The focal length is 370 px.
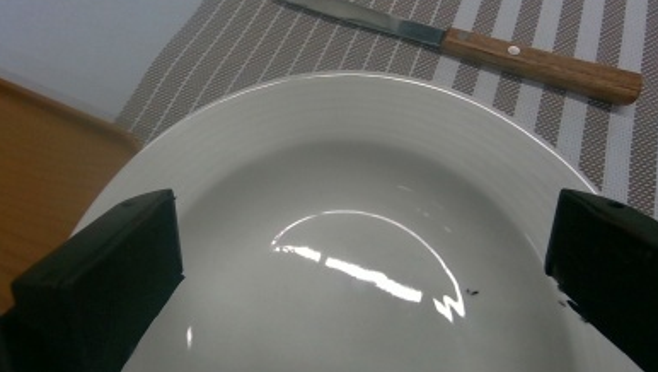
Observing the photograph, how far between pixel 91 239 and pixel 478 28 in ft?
0.720

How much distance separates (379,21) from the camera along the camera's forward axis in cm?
21.4

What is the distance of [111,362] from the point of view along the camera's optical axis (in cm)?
6.5

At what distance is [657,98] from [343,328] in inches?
7.75

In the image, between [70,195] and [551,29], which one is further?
[551,29]

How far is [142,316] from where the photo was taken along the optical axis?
0.241 feet

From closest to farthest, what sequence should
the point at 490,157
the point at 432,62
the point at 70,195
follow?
the point at 490,157, the point at 70,195, the point at 432,62

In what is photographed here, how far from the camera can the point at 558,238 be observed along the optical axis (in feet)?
0.285

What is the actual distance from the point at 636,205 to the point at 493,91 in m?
0.084

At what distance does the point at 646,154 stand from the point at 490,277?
0.107 metres

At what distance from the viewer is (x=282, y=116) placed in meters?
0.157

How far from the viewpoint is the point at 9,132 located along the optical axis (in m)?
0.193

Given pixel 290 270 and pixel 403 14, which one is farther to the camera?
pixel 403 14

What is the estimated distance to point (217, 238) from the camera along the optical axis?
15.4 centimetres

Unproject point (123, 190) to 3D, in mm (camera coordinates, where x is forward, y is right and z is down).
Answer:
(144, -80, 2)

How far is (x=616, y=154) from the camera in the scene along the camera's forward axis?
177 mm

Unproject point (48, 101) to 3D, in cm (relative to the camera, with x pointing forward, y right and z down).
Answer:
(19.3, -14.8, -4.5)

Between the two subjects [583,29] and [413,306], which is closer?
[413,306]

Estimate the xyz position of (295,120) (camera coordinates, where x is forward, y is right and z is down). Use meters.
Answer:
(0.156, -0.014, -0.028)

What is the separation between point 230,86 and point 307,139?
74 mm

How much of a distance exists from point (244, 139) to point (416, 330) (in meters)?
0.103

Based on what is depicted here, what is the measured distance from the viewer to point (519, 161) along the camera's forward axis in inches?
5.64

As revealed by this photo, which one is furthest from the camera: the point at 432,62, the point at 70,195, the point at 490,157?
the point at 432,62
